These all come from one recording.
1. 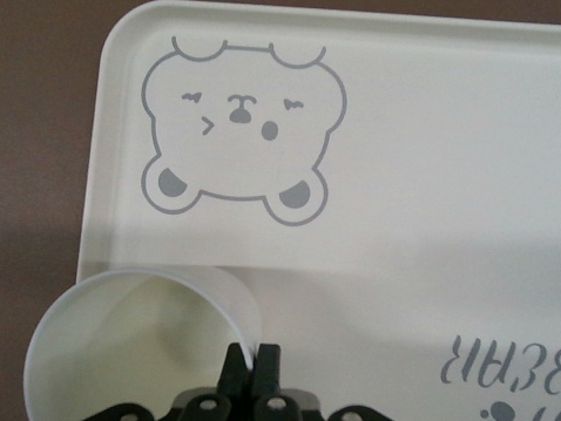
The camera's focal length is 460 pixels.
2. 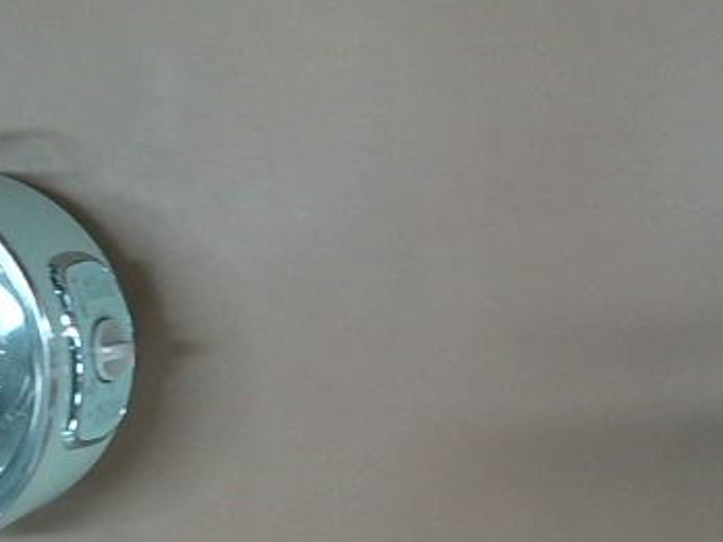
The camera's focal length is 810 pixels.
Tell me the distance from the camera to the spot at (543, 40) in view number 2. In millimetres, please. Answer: 578 millimetres
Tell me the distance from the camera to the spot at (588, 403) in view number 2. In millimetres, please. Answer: 579 millimetres
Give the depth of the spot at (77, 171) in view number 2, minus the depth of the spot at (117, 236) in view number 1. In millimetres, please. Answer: 380 millimetres
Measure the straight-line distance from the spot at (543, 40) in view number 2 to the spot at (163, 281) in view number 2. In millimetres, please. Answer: 325 millimetres
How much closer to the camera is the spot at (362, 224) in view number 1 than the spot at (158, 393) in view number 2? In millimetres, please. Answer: 387 millimetres
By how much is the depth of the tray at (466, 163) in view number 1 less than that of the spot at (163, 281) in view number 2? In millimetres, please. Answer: 387 millimetres
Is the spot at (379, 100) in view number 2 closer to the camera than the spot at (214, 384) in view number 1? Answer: nope
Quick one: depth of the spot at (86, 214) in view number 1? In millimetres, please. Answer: 223 millimetres
